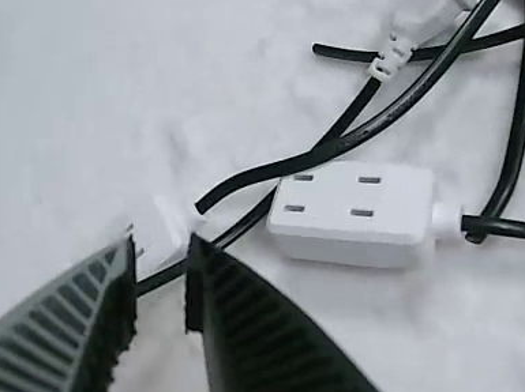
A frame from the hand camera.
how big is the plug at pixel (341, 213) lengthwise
5.5 centimeters.
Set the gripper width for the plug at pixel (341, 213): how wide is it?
3.2 centimeters.
